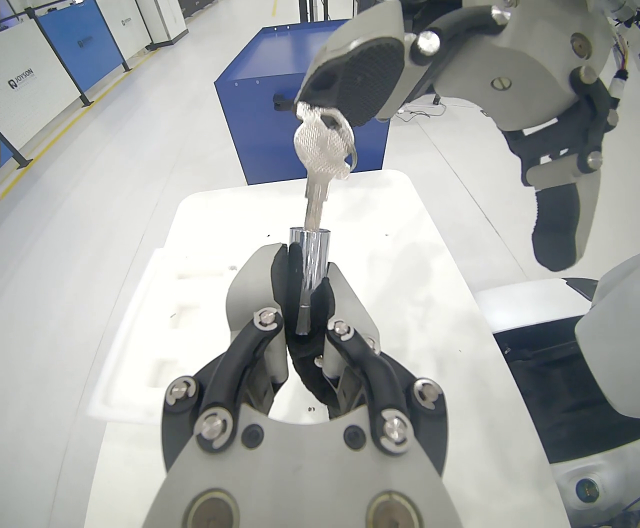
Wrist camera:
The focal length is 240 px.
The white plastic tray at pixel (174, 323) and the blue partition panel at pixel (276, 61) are 728 millimeters apart.
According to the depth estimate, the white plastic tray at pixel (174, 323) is 391 millimeters from the camera.
